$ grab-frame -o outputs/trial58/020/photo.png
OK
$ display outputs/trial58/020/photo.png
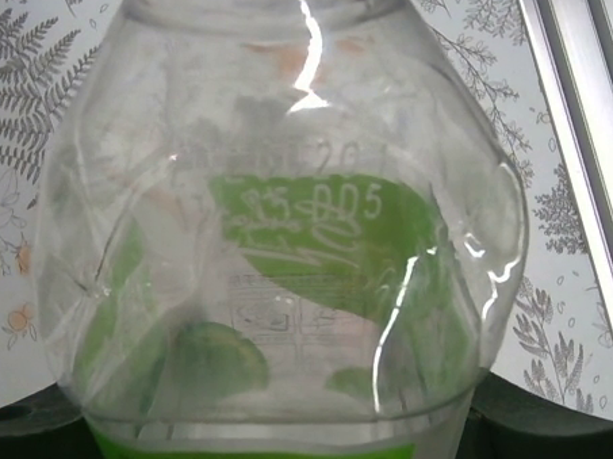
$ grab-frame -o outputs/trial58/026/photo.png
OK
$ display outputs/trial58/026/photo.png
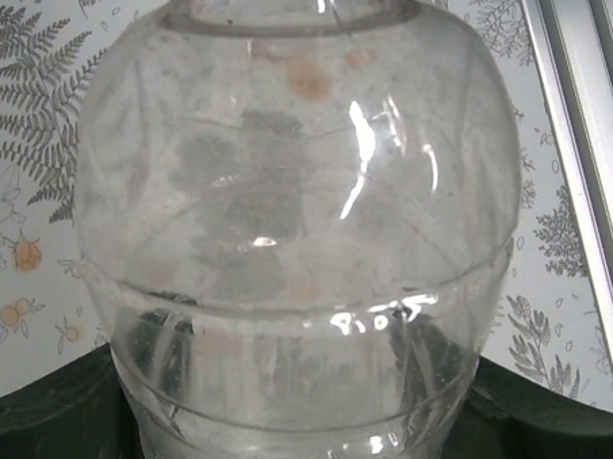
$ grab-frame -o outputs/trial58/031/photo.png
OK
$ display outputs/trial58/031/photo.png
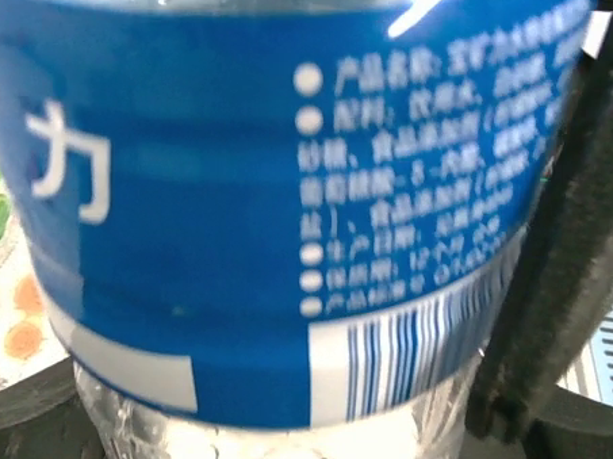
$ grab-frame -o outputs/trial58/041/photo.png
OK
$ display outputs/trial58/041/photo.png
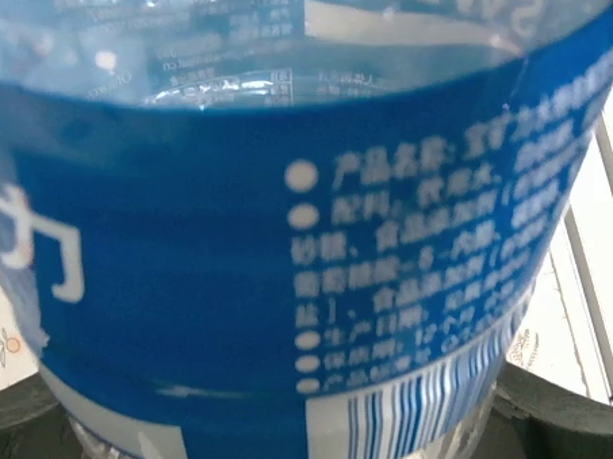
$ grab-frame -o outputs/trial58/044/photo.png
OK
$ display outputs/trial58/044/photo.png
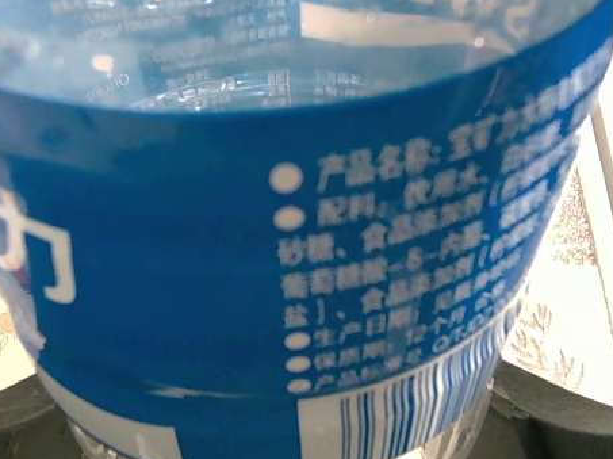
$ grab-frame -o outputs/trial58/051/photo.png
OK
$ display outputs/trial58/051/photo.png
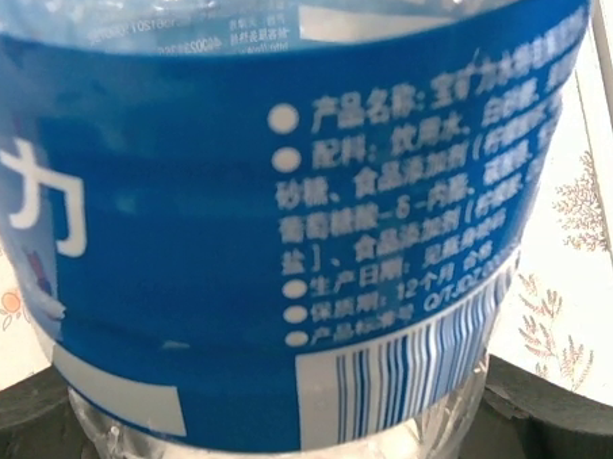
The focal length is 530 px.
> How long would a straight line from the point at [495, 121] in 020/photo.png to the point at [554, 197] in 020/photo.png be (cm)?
The distance is about 5.7 cm.
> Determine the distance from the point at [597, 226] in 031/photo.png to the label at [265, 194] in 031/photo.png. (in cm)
About 3.5 cm.
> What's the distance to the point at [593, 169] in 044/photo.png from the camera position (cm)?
The point at [593, 169] in 044/photo.png sits about 29.1 cm away.
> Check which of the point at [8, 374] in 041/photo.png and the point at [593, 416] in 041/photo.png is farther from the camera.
the point at [8, 374] in 041/photo.png
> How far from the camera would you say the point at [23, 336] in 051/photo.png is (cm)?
About 32.0 cm.
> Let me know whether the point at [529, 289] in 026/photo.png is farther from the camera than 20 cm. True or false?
true
